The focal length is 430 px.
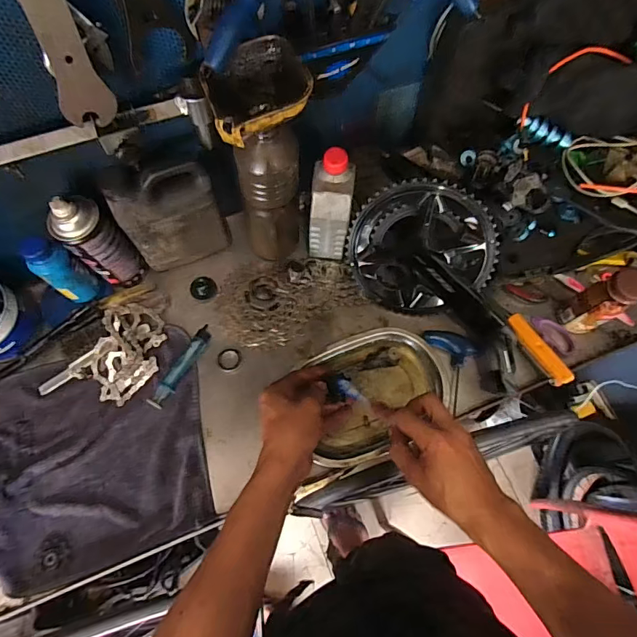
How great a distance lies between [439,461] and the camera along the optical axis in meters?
0.443

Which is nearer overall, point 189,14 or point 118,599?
point 189,14

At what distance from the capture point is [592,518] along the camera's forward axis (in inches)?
36.35

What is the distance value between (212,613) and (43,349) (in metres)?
0.438

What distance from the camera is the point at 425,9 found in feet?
1.552

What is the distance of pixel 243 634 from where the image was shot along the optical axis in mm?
375

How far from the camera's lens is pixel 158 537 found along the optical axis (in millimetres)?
537

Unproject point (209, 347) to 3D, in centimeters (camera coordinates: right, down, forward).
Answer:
(-15.8, 4.2, 62.6)

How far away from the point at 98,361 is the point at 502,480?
47.69 inches

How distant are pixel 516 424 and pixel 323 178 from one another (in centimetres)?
107.5

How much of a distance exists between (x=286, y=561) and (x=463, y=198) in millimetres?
1149

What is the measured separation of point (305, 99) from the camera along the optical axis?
38.2 cm

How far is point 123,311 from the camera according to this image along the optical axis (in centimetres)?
61.8

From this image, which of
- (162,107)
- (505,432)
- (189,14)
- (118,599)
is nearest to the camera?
(189,14)

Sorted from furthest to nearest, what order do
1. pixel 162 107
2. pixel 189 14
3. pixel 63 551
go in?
pixel 63 551
pixel 162 107
pixel 189 14

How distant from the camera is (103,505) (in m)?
0.554

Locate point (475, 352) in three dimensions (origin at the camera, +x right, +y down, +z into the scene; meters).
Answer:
(0.221, 0.046, 0.616)

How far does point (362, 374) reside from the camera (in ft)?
2.015

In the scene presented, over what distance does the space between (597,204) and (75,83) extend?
0.682 metres

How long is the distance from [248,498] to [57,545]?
29.8 centimetres

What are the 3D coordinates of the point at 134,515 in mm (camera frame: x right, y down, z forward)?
(-230, 245, 549)

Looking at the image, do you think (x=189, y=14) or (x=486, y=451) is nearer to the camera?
(x=189, y=14)
